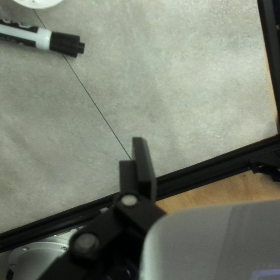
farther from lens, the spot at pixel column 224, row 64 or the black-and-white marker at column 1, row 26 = the spot at pixel column 224, row 64
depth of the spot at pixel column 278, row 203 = 8.4cm
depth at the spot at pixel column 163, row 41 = 24.2cm
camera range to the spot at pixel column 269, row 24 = 24.3cm
